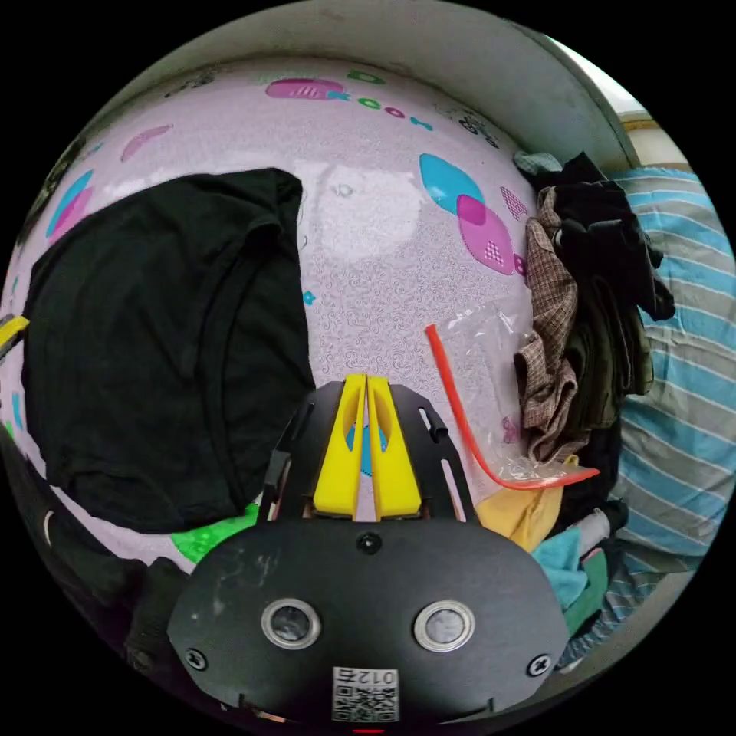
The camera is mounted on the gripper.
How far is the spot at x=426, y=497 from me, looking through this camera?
6.0 cm.
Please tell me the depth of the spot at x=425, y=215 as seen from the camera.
25.4 cm.
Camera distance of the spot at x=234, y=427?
19.4 cm.
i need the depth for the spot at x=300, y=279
20.8 cm.
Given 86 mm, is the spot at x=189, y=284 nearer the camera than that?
No.
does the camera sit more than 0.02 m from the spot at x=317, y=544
Yes.
